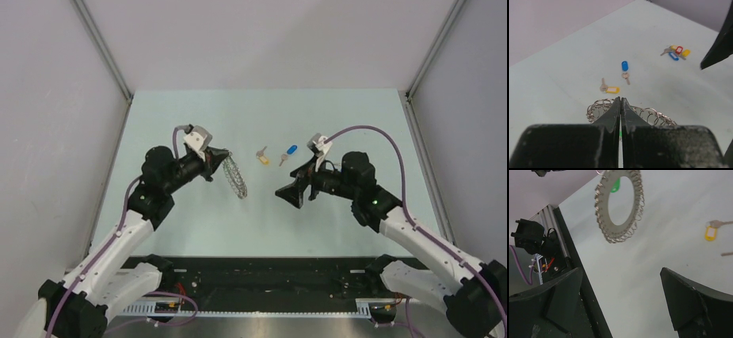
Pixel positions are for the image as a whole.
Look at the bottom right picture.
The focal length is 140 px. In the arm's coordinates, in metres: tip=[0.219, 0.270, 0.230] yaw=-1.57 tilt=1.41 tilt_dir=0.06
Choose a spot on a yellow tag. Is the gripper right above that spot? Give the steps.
Yellow tag: pixel (710, 233)
Where the gripper would land: (653, 303)
Offset right in the picture ≈ 0.162 m
Offset up in the picture ≈ 0.155 m
Picture right, in the arm's axes = (cos(yaw), sin(yaw)) = (cos(-1.57), sin(-1.57)) = (0.001, -1.000)
Picture up, in the arm's axes = (-sin(yaw), cos(yaw)) = (1.000, 0.001)
Move = offset right × picture right + offset up × picture up = 0.162 × (0.001, -1.000) + 0.155 × (1.000, 0.001) = (0.155, -0.162) m
Target = tip + move = (0.219, 0.270) + (0.155, -0.162) = (0.374, 0.108) m
Length of the move = √(0.155² + (-0.162)²) = 0.224 m
Lined up (within 0.02 m)? 0.224 ≥ 0.02, so no
